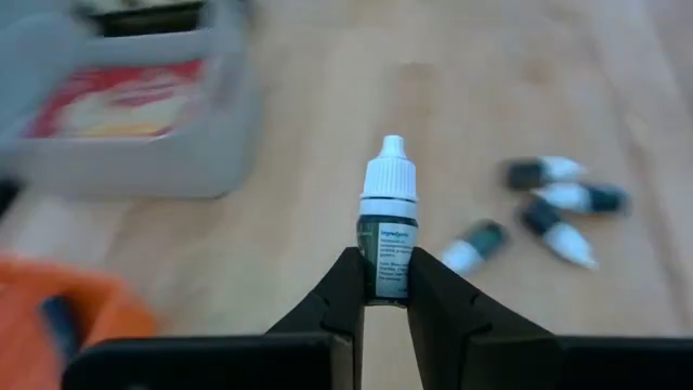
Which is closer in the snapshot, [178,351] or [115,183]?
[178,351]

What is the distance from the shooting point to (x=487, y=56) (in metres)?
0.320

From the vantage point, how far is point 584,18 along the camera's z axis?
12.96 inches

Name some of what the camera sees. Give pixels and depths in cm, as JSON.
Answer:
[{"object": "small dropper bottle", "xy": [387, 221], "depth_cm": 9.3}]

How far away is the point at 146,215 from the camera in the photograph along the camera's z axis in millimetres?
279

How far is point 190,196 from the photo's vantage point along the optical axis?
257mm

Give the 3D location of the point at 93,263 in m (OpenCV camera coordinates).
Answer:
(-0.195, 0.050, 0.264)

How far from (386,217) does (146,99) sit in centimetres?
28.2

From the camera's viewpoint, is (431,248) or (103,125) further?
(103,125)

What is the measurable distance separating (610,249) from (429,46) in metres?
0.233

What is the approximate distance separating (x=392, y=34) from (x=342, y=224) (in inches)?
8.57

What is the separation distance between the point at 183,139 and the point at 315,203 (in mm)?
101

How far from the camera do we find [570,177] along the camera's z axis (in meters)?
0.234

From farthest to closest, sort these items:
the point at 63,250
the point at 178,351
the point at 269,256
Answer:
the point at 63,250
the point at 269,256
the point at 178,351

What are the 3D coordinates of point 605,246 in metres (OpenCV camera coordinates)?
(0.162, 0.030, 0.219)

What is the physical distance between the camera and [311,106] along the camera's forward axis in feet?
1.040

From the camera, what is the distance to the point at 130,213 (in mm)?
282

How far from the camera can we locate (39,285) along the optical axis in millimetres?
220
